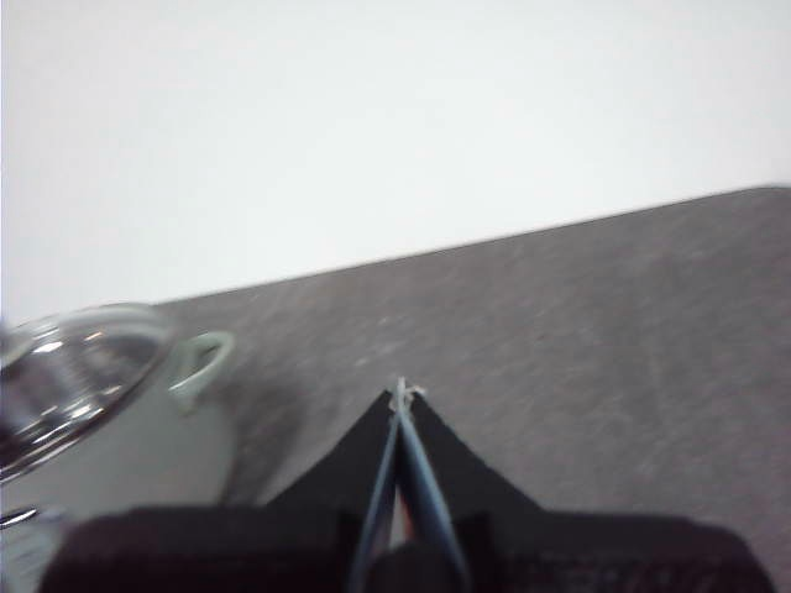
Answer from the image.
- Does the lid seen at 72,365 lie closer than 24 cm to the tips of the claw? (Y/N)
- N
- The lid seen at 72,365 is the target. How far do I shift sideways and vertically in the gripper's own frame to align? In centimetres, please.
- 27 cm left, 14 cm down
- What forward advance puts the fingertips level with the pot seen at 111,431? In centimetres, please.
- about 16 cm
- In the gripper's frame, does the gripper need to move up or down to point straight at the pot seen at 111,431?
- down
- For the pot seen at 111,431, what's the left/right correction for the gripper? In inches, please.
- 7 in left
